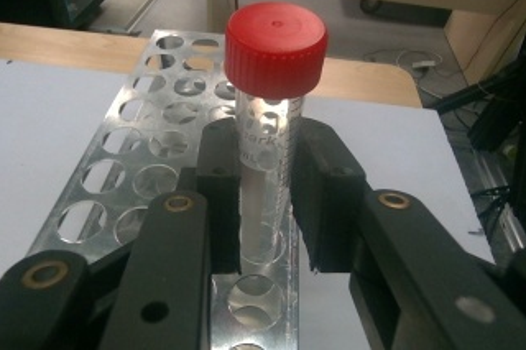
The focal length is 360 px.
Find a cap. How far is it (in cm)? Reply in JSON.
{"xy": [275, 30], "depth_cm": 6.6}
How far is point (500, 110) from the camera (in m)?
1.172
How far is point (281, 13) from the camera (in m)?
0.070
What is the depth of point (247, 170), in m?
0.089
